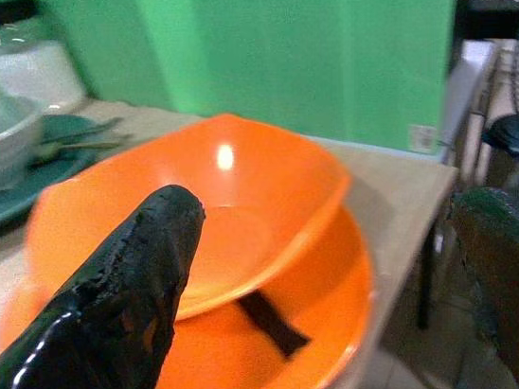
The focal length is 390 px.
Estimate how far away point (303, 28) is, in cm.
34.7
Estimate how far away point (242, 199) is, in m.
0.311
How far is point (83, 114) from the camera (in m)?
0.563
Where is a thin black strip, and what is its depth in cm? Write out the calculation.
Pixel: (272, 323)
Edges: (261, 332), (281, 314)
Apparent size = √((281 - 261)² + (332 - 314)²) = 27 px
Physical size ≈ 1.5 cm
Distance = focal length · physical size / apparent size = 390 · 1.5 / 27 = 21.7 cm
